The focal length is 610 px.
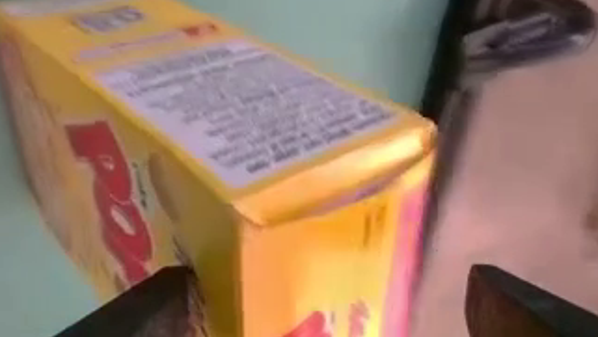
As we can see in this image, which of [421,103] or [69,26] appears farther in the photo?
[421,103]

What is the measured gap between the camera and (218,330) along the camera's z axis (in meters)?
0.104

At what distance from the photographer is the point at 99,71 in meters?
0.126

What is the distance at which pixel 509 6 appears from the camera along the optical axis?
0.899 feet

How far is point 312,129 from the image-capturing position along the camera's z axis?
0.107m

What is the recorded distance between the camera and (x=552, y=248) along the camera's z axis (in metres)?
2.366

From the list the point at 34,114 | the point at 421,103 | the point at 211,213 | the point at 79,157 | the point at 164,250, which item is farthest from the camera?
the point at 421,103

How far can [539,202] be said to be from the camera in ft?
7.027

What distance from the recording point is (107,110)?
117 millimetres

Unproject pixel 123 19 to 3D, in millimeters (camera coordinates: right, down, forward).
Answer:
(-44, -37, 152)

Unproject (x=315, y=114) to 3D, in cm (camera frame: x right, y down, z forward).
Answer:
(0.3, -1.0, 11.2)

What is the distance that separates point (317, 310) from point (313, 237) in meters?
0.016

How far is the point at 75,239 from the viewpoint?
0.167 m

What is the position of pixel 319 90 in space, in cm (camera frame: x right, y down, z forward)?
(0.4, -1.5, 12.0)

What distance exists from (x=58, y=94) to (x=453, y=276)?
208.0 centimetres

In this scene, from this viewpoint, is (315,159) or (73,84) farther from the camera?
(73,84)

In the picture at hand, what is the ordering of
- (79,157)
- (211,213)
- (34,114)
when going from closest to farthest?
(211,213)
(79,157)
(34,114)

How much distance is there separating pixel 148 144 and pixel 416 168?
0.155 feet

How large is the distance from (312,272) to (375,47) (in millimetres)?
172

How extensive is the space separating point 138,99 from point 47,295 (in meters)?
0.136

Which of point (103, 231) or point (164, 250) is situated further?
point (103, 231)

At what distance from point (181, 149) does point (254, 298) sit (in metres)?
0.027

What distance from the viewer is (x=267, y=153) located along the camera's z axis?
9.9cm
